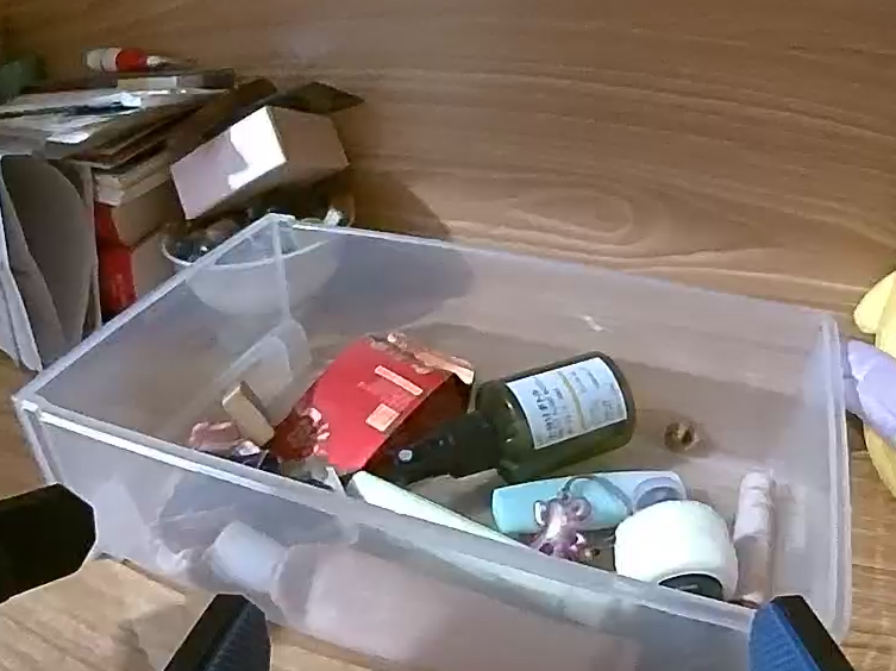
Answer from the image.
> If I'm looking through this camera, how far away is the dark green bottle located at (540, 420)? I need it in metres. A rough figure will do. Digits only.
0.27
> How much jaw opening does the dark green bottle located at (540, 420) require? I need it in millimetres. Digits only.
39
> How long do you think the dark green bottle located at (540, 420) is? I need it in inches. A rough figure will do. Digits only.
4
